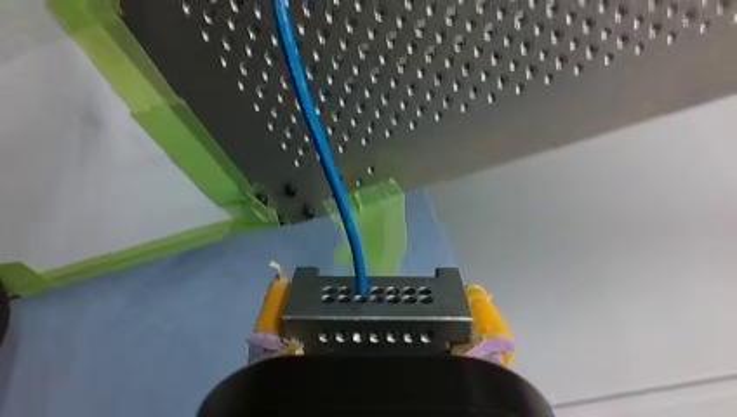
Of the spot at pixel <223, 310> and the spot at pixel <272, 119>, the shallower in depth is the spot at pixel <272, 119>.
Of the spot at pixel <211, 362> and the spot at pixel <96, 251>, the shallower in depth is the spot at pixel <96, 251>.
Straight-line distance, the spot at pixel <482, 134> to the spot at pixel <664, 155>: 154 mm.
